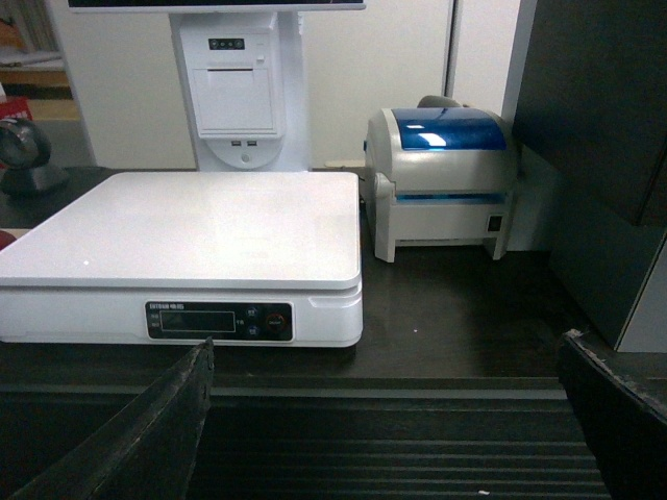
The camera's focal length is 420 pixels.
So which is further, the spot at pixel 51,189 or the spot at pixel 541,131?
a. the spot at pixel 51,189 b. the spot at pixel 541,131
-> a.
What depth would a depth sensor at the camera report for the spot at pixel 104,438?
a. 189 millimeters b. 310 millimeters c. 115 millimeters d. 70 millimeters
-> d.
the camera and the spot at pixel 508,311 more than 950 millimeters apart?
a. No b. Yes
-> a.
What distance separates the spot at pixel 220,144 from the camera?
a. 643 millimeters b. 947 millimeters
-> a.
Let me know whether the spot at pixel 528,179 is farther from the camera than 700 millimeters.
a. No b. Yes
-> a.
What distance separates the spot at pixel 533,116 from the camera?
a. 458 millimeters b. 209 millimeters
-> a.
